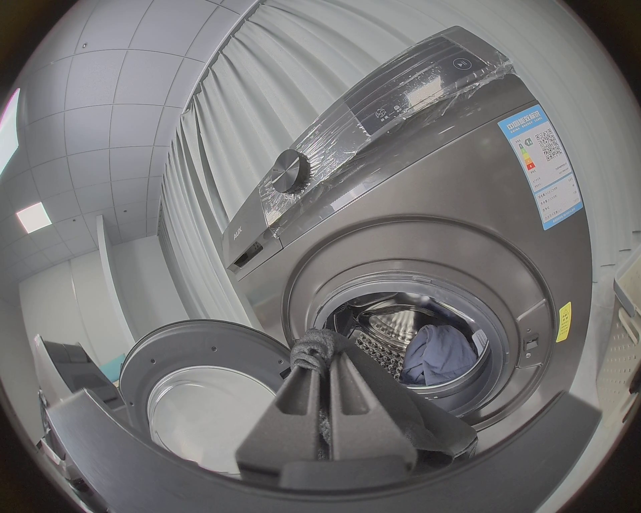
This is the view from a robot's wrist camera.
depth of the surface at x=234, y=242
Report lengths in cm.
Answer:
34.5
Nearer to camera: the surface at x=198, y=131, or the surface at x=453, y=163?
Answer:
surface at x=453, y=163
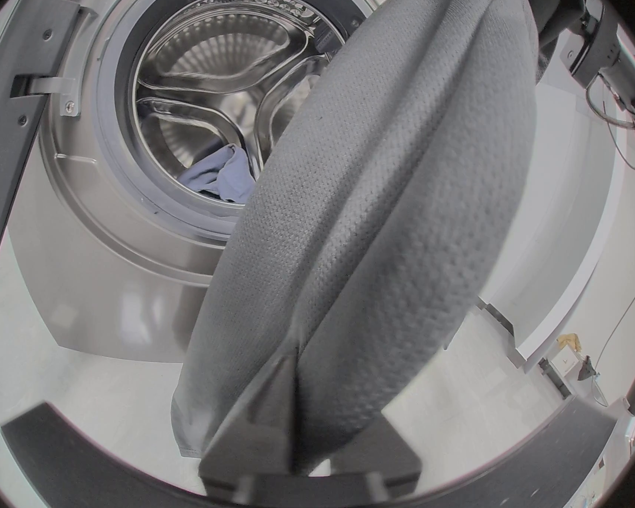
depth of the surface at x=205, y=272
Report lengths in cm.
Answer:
22.3
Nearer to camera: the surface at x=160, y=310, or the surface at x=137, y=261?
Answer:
surface at x=137, y=261
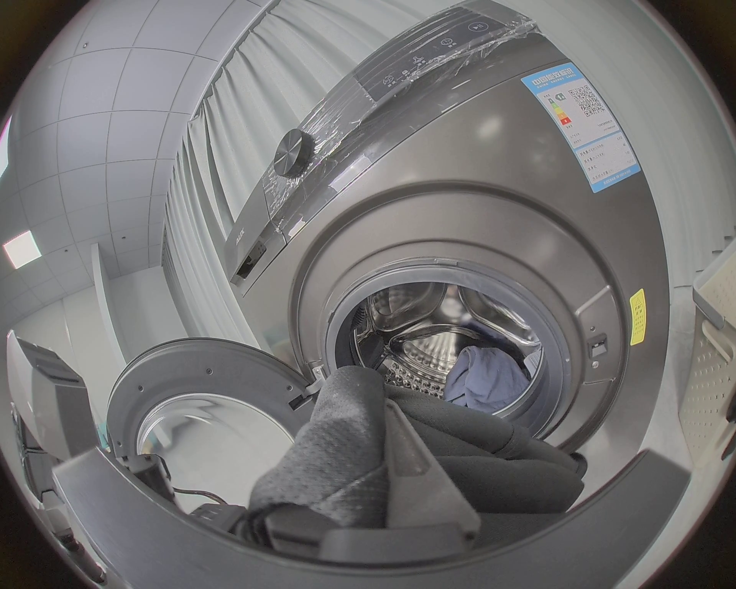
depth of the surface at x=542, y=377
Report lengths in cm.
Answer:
20.3
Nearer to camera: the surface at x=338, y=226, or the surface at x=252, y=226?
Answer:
surface at x=338, y=226
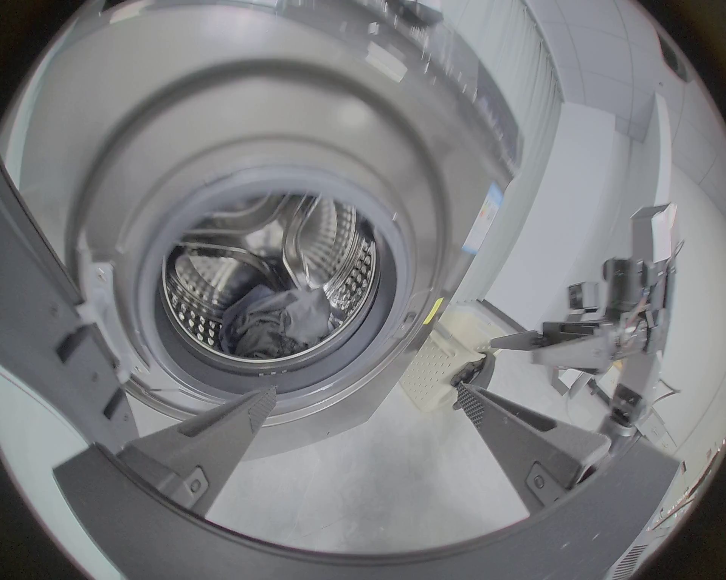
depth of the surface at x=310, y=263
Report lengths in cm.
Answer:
51.4
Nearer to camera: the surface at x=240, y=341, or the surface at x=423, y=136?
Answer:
surface at x=423, y=136
